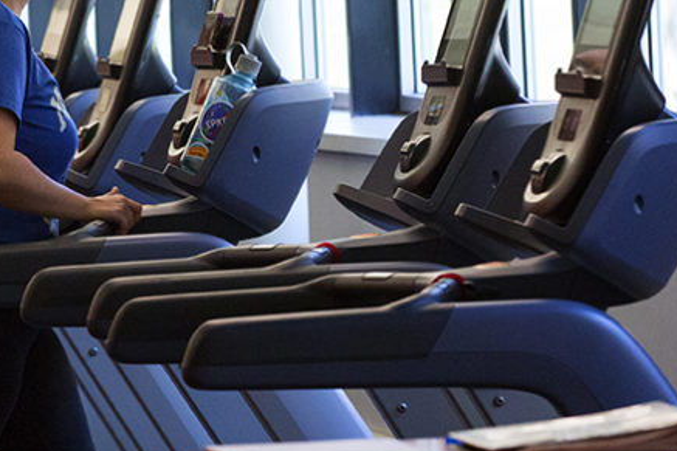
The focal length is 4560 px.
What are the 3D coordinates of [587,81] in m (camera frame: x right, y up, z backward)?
(0.34, 0.20, -6.30)

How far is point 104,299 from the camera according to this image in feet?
21.5

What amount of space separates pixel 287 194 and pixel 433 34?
592cm

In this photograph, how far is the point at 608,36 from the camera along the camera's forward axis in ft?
20.5

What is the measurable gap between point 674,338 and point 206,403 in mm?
1773

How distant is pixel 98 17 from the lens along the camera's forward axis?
1773cm

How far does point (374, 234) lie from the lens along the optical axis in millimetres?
7331

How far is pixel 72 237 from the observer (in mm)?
7454

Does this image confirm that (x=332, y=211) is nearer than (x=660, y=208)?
No

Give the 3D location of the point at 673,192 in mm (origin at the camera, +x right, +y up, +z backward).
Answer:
(453, 44, -6173)

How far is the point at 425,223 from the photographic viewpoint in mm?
7254

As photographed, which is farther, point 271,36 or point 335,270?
point 271,36

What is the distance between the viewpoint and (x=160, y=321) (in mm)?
6298

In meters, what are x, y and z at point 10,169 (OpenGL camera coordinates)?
(-0.50, 0.08, -6.95)

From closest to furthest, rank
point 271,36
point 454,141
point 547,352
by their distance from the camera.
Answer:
point 547,352
point 454,141
point 271,36

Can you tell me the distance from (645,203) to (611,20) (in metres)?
0.28

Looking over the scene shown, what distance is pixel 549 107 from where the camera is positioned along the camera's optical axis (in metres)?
7.08

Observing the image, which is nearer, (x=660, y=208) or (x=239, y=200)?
(x=660, y=208)

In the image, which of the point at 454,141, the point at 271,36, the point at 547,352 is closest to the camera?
the point at 547,352

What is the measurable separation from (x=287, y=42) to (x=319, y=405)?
524 centimetres

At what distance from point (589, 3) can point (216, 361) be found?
102 cm

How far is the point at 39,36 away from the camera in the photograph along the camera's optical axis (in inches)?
729

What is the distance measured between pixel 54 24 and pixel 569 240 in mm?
4392
